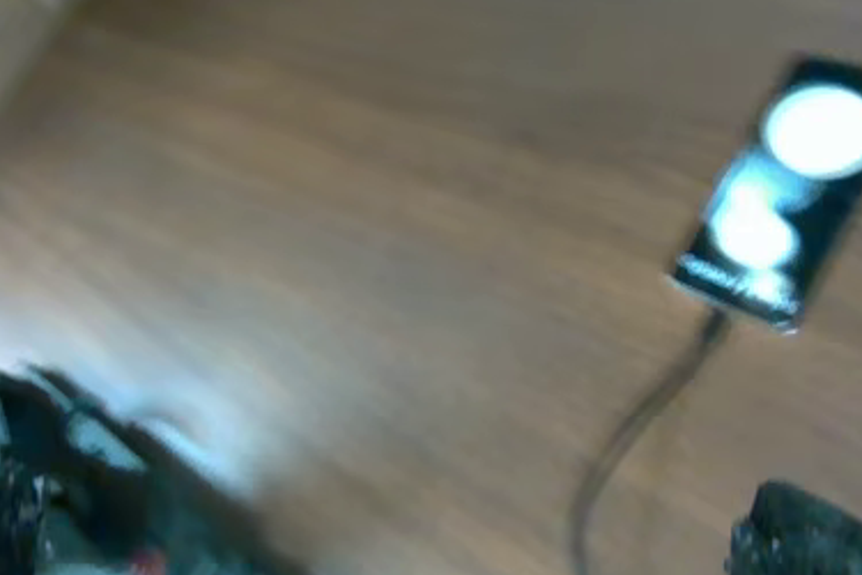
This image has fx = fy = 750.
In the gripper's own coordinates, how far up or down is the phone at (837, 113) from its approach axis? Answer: down: 4.0 centimetres
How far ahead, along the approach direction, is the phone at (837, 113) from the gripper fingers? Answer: around 34.8 centimetres
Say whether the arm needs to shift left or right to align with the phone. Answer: right
